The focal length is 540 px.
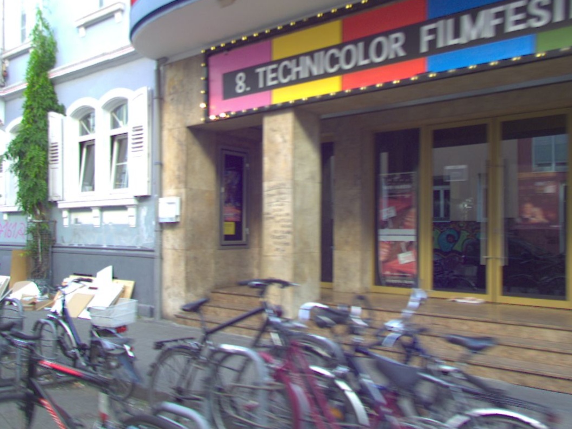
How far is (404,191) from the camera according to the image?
8.27 metres

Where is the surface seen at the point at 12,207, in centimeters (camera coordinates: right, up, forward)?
(-594, 16, 1144)

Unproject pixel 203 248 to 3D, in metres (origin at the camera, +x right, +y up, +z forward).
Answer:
(-1.29, -0.52, 8.41)

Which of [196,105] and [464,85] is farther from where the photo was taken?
[196,105]

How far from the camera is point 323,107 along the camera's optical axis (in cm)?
718

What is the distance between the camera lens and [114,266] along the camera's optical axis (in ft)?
30.3

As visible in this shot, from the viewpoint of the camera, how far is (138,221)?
896cm

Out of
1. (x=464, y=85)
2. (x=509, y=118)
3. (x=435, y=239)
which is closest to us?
(x=464, y=85)

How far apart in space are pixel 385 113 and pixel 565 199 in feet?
8.64

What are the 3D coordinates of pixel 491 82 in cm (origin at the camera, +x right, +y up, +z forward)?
(222, 139, 605)

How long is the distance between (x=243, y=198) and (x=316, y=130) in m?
2.44

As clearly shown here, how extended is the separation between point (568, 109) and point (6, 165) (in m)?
11.0

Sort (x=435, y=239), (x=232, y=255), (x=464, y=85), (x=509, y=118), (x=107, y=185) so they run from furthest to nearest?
(x=107, y=185) → (x=232, y=255) → (x=435, y=239) → (x=509, y=118) → (x=464, y=85)

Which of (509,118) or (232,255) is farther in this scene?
(232,255)

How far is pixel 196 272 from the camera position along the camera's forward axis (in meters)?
8.27

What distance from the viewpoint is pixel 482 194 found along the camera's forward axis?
724cm

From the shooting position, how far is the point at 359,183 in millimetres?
8338

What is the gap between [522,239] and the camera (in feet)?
80.1

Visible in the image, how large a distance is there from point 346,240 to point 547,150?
15.4 metres

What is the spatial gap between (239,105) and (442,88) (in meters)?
2.67

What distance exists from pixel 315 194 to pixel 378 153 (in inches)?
71.2

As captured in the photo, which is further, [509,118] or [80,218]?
[80,218]

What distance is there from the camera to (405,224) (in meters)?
8.24
